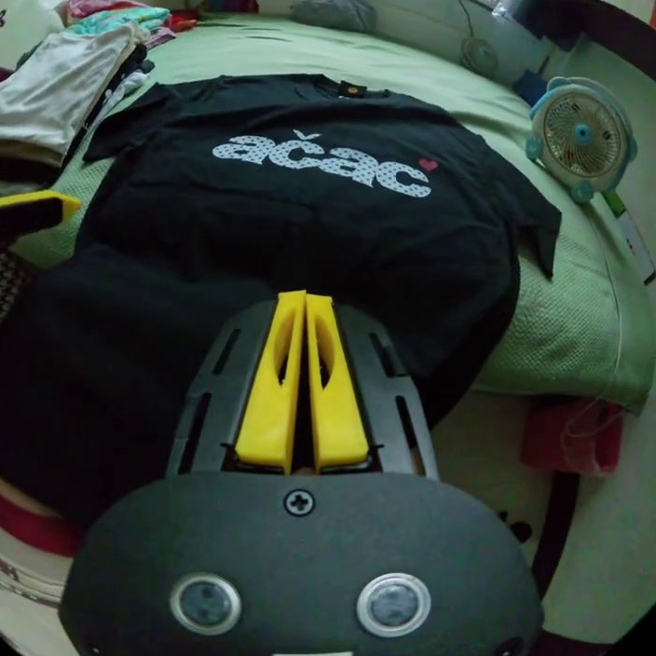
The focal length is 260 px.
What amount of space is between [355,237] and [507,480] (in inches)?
38.04

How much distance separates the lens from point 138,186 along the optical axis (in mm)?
246

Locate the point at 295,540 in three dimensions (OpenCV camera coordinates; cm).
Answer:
(-0.5, 4.3, 4.2)

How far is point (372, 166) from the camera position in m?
0.311

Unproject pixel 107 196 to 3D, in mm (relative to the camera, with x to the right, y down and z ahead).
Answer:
(-293, -172, 241)

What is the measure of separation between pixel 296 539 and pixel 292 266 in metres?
0.236

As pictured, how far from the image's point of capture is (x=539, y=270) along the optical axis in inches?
12.33

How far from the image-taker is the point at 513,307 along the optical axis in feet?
0.909

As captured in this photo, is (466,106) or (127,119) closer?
(127,119)

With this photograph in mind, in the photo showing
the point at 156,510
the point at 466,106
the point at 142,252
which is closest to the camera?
the point at 156,510

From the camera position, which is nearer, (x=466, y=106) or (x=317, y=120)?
(x=317, y=120)

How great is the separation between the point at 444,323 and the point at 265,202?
0.231 metres

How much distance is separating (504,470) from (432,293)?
0.851m

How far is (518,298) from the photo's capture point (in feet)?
0.932

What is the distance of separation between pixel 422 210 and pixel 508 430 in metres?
0.852

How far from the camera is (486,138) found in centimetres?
41.3

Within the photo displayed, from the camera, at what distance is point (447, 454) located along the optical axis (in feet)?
2.307

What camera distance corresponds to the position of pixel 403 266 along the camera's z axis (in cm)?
26.2

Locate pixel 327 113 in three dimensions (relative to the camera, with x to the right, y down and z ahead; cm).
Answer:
(0.6, -34.3, 33.4)

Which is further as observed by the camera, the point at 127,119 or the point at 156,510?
the point at 127,119

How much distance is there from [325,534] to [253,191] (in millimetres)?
305

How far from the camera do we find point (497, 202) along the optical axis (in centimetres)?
32.3

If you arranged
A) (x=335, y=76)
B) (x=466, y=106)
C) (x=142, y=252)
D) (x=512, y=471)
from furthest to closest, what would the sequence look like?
(x=512, y=471) > (x=466, y=106) > (x=335, y=76) > (x=142, y=252)
